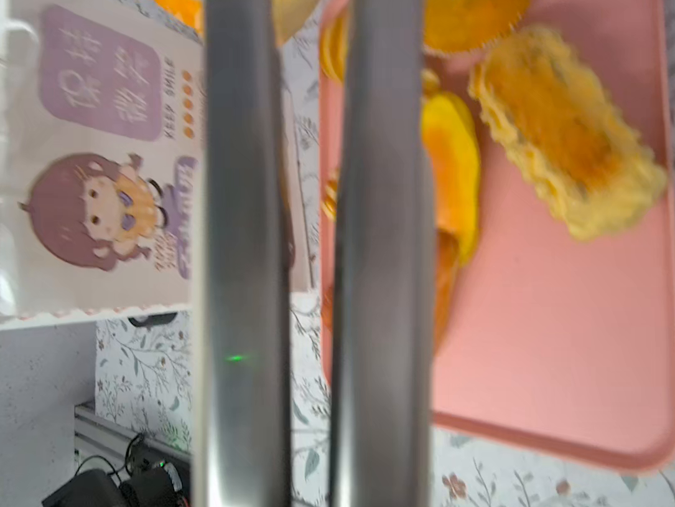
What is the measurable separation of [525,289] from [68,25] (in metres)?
0.368

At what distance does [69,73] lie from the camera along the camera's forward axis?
0.266 m

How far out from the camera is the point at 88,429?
72.0cm

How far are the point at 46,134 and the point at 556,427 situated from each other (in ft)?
1.288

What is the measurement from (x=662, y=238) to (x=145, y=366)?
0.623 meters

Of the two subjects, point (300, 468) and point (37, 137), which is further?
point (37, 137)

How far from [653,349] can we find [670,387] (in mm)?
22

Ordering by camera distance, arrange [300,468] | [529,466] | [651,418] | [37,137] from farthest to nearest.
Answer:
[529,466], [651,418], [37,137], [300,468]

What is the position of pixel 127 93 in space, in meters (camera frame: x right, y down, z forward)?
(-0.161, -0.114, 0.301)

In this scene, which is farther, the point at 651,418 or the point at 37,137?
the point at 651,418

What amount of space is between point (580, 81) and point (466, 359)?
0.202 metres

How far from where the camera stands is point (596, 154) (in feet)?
0.845

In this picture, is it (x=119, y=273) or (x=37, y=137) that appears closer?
(x=37, y=137)

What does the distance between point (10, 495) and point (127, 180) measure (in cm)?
68.6

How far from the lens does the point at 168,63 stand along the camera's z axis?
1.101 ft

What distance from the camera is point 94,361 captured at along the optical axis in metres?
0.784

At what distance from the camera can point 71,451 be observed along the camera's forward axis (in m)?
0.751

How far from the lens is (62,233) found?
0.840 feet

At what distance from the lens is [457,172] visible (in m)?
0.313

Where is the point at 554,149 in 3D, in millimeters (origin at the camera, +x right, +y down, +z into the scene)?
(136, -62, 272)

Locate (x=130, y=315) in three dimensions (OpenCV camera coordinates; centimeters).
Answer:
(-15.2, 4.2, 29.6)

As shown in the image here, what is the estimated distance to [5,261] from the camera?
0.749ft

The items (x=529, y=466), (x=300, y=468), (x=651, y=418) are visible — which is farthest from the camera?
(x=529, y=466)
